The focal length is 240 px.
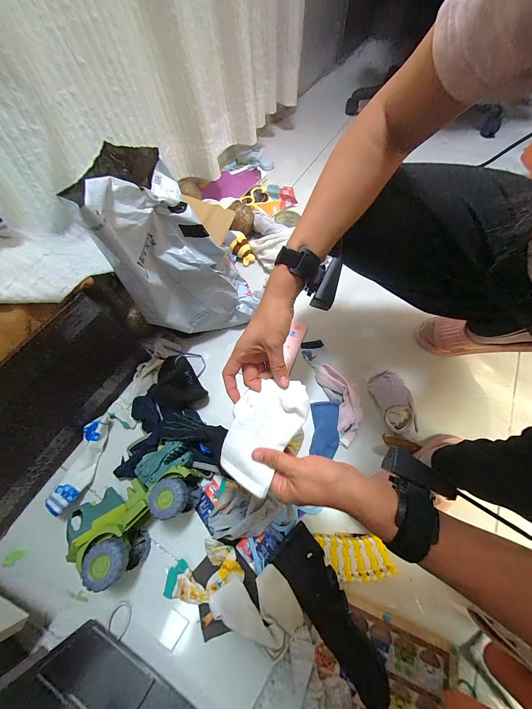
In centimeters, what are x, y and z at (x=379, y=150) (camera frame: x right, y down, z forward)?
(13.4, -24.0, 28.5)

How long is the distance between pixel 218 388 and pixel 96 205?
0.402 metres

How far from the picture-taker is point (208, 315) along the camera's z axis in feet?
1.867

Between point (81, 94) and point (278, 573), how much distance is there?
96.1 cm

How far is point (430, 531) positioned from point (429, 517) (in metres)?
0.012

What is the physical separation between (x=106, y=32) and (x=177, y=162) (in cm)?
35.1

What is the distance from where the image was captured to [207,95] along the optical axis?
30.54 inches

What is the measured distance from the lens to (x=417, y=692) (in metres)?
0.350

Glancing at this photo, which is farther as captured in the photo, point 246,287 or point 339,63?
point 339,63

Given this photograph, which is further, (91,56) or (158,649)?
(91,56)

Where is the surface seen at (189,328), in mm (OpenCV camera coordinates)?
(-184, -63, 579)

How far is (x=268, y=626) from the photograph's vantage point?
1.235 ft

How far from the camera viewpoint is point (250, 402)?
32.8 cm

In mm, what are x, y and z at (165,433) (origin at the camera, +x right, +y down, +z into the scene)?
(-195, 153, 468)

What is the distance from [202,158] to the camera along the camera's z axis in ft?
2.620

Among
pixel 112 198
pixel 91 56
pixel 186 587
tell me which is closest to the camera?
pixel 112 198

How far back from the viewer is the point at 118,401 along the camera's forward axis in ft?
1.845

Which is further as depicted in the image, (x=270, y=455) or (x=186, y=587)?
(x=186, y=587)

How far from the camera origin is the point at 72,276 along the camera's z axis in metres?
0.385

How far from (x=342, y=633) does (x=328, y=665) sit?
42mm

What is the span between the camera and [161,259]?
444mm

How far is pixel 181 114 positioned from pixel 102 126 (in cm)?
30.2

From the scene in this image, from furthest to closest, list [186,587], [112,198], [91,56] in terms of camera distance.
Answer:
1. [91,56]
2. [186,587]
3. [112,198]
